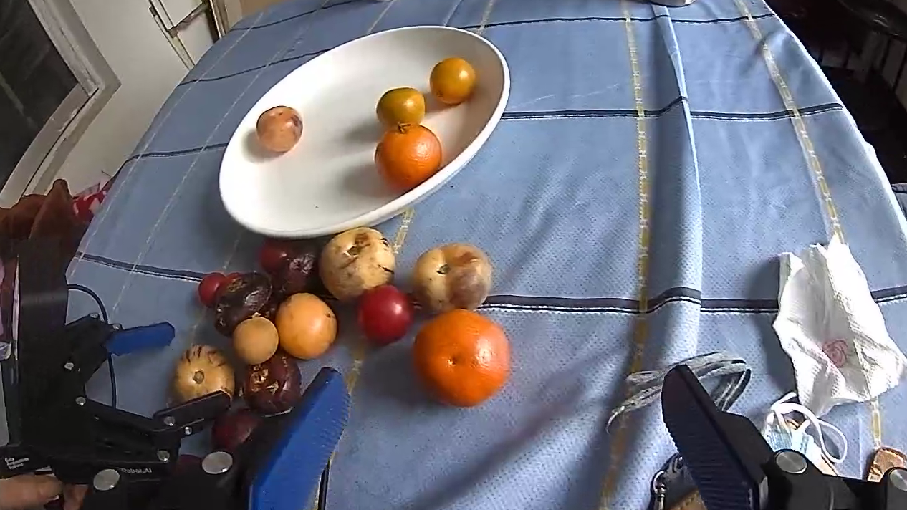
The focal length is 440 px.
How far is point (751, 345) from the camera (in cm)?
20.8
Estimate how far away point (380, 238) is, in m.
0.253
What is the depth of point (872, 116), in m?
1.166
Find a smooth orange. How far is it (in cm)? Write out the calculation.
Position in the image: (458, 351)
Opposite edges: (441, 314), (484, 399)
Apparent span = √((484 - 441)² + (399 - 314)²) = 95 px
True span ≈ 4.5 cm
Distance = focal length × true span / apparent span = 440 × 4.5 / 95 = 20.8 cm
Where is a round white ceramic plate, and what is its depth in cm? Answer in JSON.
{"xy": [323, 186], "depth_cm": 32.0}
